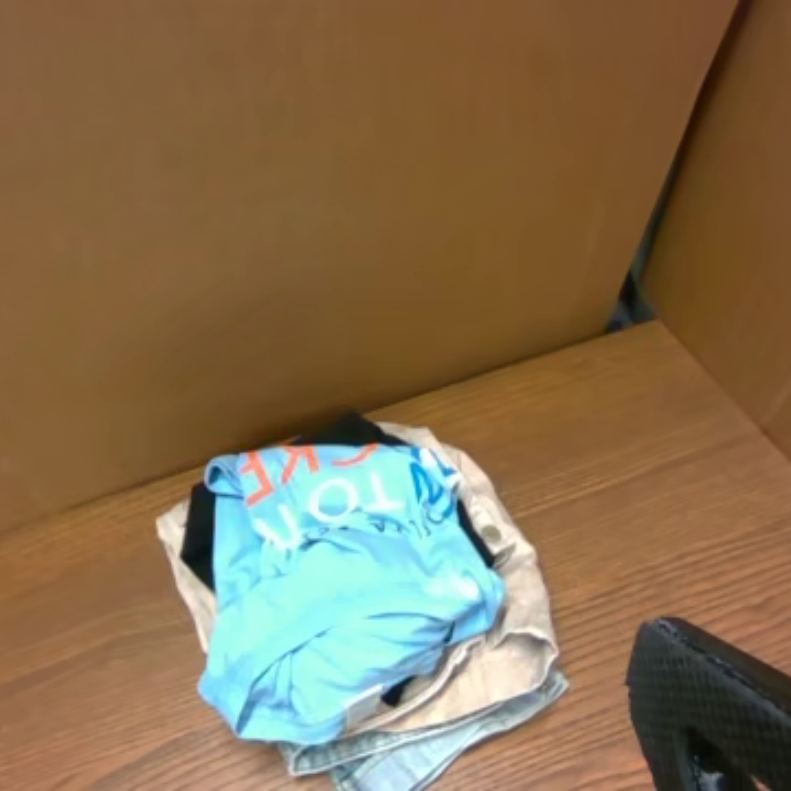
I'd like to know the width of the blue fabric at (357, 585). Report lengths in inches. 8.0
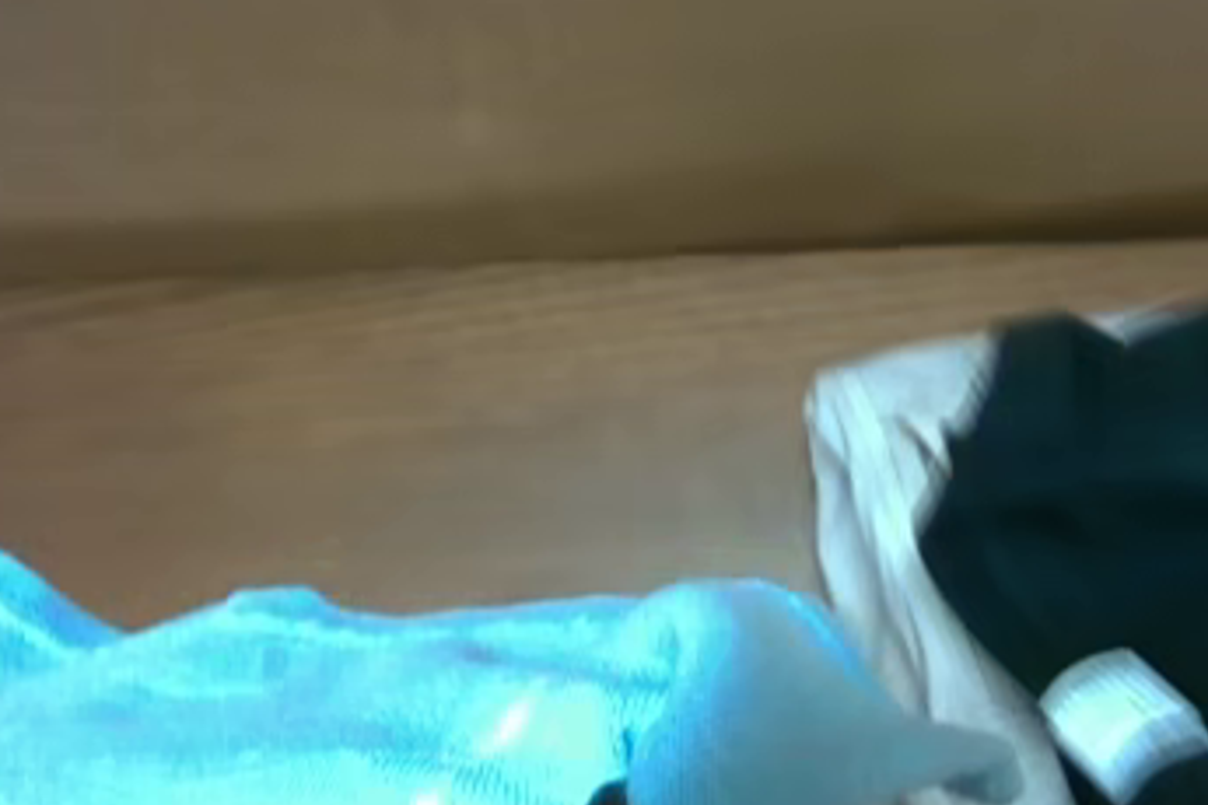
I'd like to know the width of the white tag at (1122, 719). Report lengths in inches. 1.3
